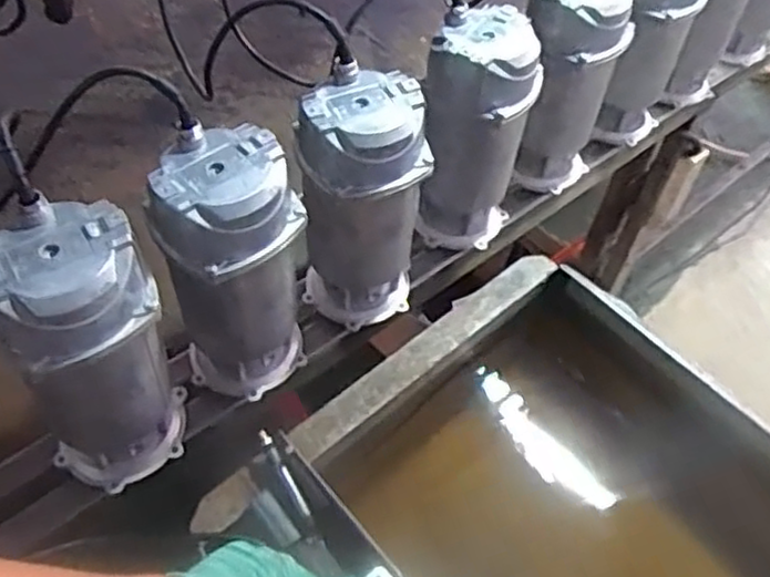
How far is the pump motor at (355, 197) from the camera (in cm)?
84.0
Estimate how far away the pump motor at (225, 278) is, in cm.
76.3
